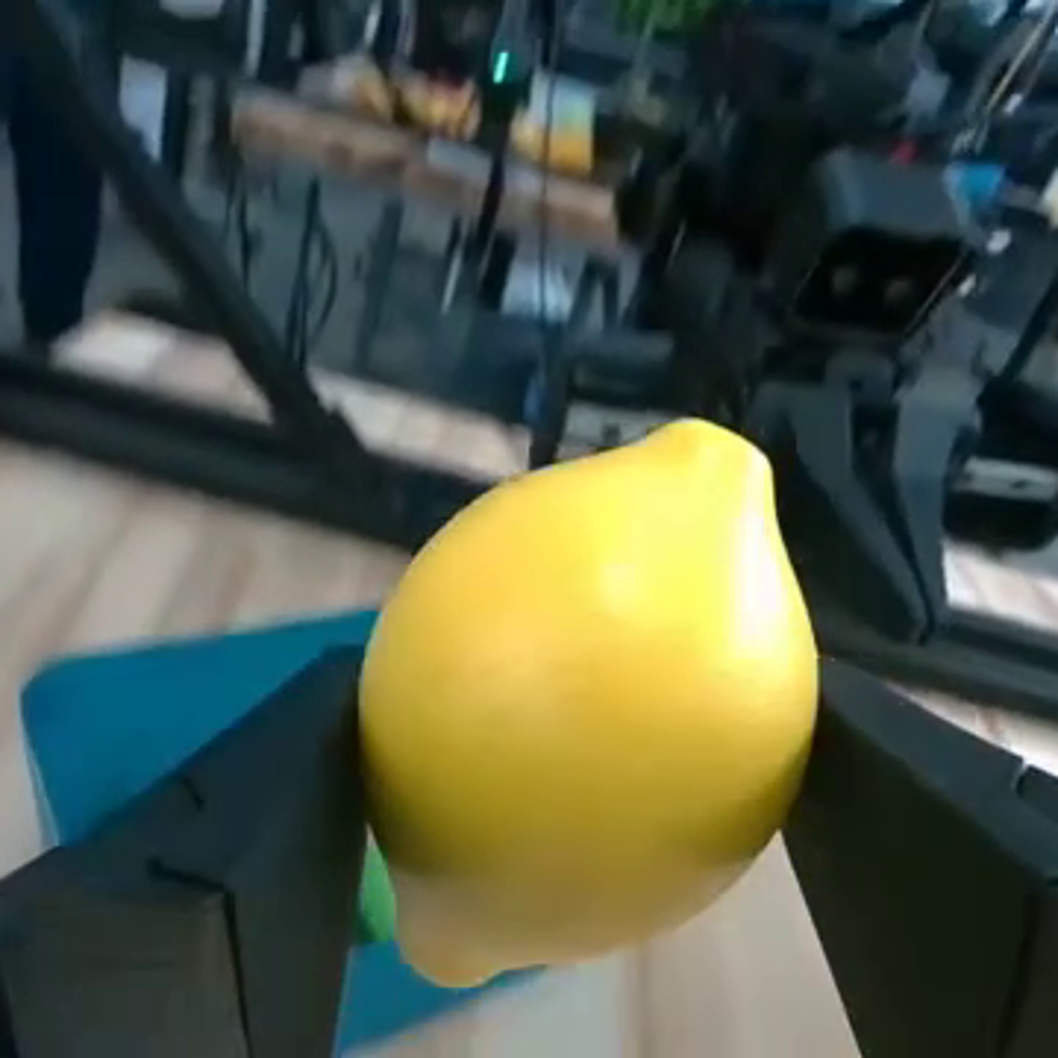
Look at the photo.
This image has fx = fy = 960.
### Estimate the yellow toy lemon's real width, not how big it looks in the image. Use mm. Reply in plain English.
I'd estimate 43 mm.

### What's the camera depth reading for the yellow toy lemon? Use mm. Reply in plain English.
It's about 81 mm away.

